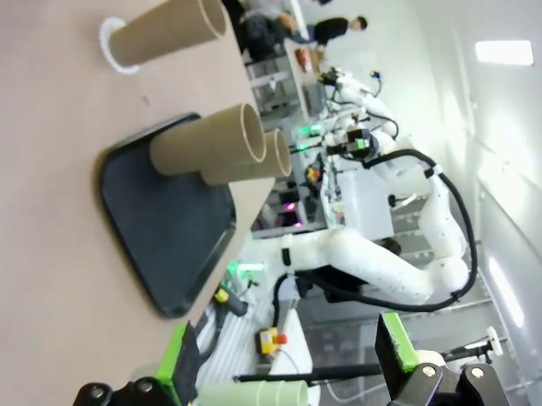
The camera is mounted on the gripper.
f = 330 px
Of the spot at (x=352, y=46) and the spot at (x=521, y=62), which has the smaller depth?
the spot at (x=521, y=62)
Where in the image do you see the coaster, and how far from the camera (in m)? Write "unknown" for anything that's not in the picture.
(x=108, y=36), 0.41 metres
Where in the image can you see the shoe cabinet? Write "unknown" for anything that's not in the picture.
unknown
